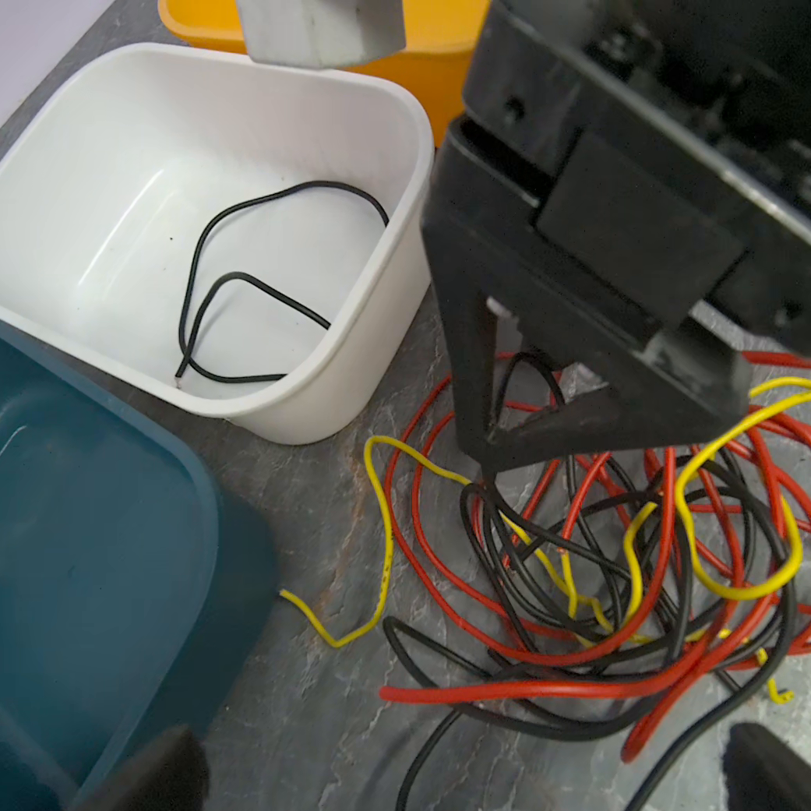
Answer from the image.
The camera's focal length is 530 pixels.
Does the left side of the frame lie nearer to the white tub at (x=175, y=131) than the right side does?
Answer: yes
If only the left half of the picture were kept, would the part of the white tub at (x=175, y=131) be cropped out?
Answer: no
